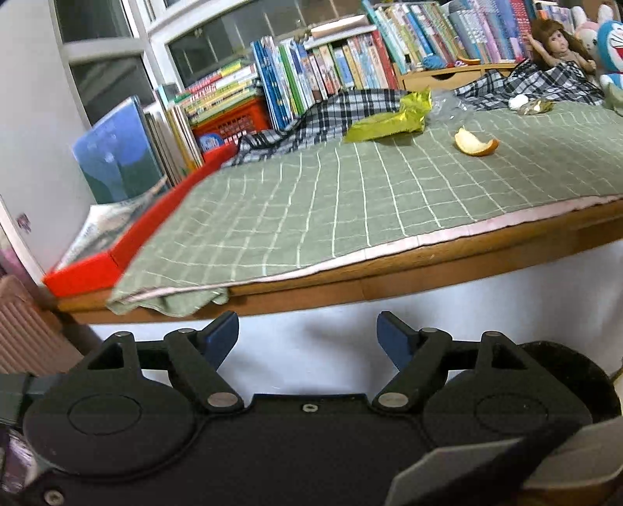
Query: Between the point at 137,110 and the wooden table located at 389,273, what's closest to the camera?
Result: wooden table located at 389,273
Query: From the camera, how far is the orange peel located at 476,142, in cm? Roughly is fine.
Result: 32
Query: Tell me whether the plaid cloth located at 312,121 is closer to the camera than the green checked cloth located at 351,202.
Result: No.
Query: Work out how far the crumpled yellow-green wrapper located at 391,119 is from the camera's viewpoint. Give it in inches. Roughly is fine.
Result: 15
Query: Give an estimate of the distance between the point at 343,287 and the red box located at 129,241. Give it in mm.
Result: 309
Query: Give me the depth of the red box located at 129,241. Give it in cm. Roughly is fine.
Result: 37
